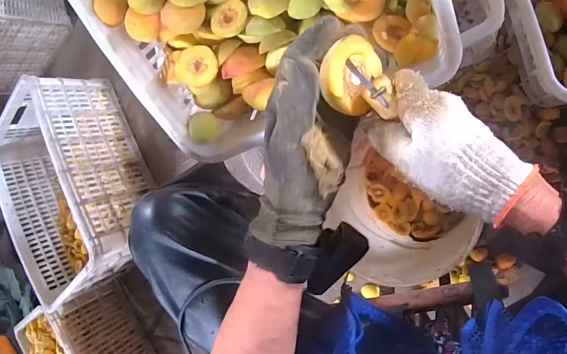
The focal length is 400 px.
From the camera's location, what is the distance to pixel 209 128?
0.504 meters

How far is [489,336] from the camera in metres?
0.332

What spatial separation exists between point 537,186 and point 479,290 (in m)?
0.248

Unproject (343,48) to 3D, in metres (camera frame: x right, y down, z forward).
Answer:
(0.041, -0.094, 0.282)

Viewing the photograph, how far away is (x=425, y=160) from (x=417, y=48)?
0.597ft

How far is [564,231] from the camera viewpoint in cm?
21.8

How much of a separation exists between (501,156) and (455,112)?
0.045 meters

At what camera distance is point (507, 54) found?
58.8 centimetres

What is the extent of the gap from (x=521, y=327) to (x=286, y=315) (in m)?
0.207

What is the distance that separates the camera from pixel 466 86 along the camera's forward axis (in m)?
0.602

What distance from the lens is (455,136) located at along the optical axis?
9.76 inches

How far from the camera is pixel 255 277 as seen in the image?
0.317m

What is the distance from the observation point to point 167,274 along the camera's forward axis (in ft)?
1.357

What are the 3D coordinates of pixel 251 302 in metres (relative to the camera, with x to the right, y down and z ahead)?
(-0.028, 0.101, 0.316)

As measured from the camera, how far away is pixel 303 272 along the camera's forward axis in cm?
31.4

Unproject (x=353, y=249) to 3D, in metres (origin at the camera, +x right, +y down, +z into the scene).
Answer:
(0.061, 0.063, 0.342)
